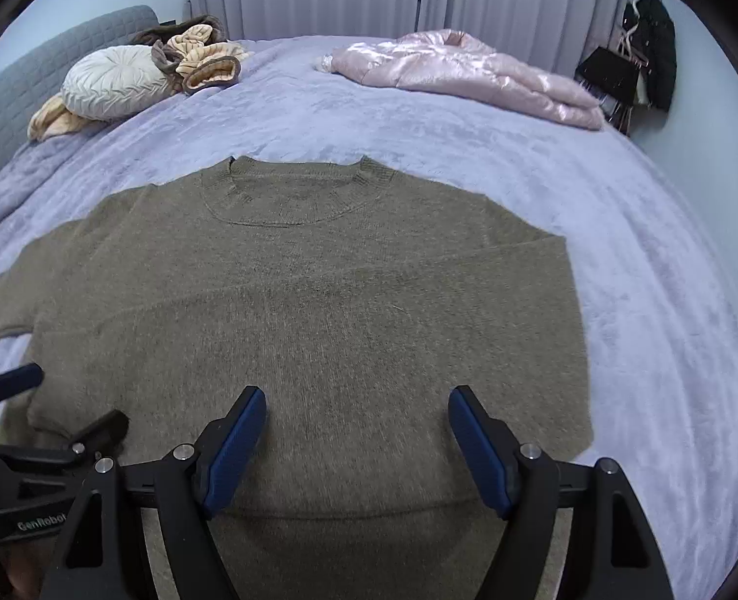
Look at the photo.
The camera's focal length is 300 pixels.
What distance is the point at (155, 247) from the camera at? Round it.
19 cm

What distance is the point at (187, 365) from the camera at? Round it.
14 cm

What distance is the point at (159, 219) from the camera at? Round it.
21 cm

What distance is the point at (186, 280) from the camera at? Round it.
17 cm

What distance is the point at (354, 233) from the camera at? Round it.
20 cm

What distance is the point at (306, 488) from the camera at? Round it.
11 cm

